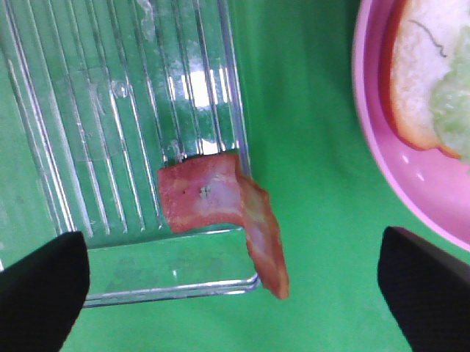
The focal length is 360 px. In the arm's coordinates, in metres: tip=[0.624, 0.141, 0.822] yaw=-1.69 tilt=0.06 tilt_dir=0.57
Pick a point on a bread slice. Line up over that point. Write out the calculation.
Bread slice: at (423, 27)
Where the gripper would land: (237, 168)
Gap right in the picture ~ 0.082 m
Gap up in the picture ~ 0.075 m
Picture right, in the arm's axes = (cos(yaw), sin(yaw)) = (cos(-1.69), sin(-1.69)) = (-0.119, -0.993)
Picture up, in the arm's axes = (-sin(yaw), cos(yaw)) = (0.993, -0.119)
Move = gap right * picture right + gap up * picture up = 0.082 * (-0.119, -0.993) + 0.075 * (0.993, -0.119) = (0.065, -0.090) m
New position = tip + move = (0.624, 0.141) + (0.065, -0.090) = (0.689, 0.051) m
Distance to move = sqrt(0.065**2 + (-0.090)**2) = 0.111 m
Lined up before moving (within 0.02 m)? 0.111 >= 0.02, so no
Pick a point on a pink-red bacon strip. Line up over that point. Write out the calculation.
Pink-red bacon strip: at (204, 191)
Where the gripper would land: (237, 168)
Gap right in the picture ~ -0.019 m
Gap up in the picture ~ -0.015 m
Picture right, in the arm's axes = (cos(yaw), sin(yaw)) = (cos(-1.69), sin(-1.69)) = (-0.119, -0.993)
Picture up, in the arm's axes = (-sin(yaw), cos(yaw)) = (0.993, -0.119)
Move = gap right * picture right + gap up * picture up = -0.019 * (-0.119, -0.993) + (-0.015) * (0.993, -0.119) = (-0.013, 0.021) m
New position = tip + move = (0.624, 0.141) + (-0.013, 0.021) = (0.611, 0.162) m
Distance to move = sqrt((-0.013)**2 + 0.021**2) = 0.025 m
Lined up before moving (within 0.02 m)? 0.025 >= 0.02, so no
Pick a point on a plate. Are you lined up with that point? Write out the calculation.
Plate: at (431, 181)
Where the gripper would land: (237, 168)
Gap right in the picture ~ 0.104 m
Gap up in the picture ~ -0.002 m
Picture right, in the arm's axes = (cos(yaw), sin(yaw)) = (cos(-1.69), sin(-1.69)) = (-0.119, -0.993)
Picture up, in the arm's axes = (-sin(yaw), cos(yaw)) = (0.993, -0.119)
Move = gap right * picture right + gap up * picture up = 0.104 * (-0.119, -0.993) + (-0.002) * (0.993, -0.119) = (-0.014, -0.103) m
New position = tip + move = (0.624, 0.141) + (-0.014, -0.103) = (0.610, 0.038) m
Distance to move = sqrt((-0.014)**2 + (-0.103)**2) = 0.104 m
Lined up (within 0.02 m)? 0.104 >= 0.02, so no
